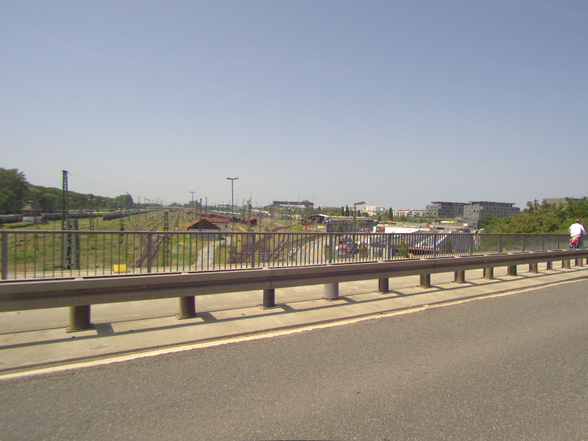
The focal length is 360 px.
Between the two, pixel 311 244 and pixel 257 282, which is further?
pixel 311 244

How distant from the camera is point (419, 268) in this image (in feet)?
24.8

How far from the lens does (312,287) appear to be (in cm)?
735

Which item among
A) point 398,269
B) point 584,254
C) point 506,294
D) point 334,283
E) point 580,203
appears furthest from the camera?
point 580,203

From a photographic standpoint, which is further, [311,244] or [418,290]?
[311,244]

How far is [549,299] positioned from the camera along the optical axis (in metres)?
7.25

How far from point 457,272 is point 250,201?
2081 inches

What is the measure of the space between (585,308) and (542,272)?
14.9 feet

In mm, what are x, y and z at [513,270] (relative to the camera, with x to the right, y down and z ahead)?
(6450, 1413, 10503)

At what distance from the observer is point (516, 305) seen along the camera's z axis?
22.1 feet

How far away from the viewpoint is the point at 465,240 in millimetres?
13808

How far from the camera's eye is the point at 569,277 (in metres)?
10.3

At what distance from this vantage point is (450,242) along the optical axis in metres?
13.4

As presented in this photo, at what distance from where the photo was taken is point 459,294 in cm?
744

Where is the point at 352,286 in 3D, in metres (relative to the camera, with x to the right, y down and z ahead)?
(1.24, 1.33, 7.58)

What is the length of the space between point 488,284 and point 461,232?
5625mm

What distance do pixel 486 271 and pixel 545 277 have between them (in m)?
1.99

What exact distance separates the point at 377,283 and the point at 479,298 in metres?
2.05

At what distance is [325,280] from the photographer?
20.5 ft

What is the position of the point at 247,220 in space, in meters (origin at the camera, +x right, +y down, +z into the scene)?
(-7.80, -0.05, 60.50)

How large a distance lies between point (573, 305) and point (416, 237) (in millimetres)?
5524

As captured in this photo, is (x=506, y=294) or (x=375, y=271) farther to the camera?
(x=506, y=294)

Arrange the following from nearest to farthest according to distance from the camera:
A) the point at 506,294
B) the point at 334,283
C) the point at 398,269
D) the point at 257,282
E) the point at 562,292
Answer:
1. the point at 257,282
2. the point at 334,283
3. the point at 398,269
4. the point at 506,294
5. the point at 562,292
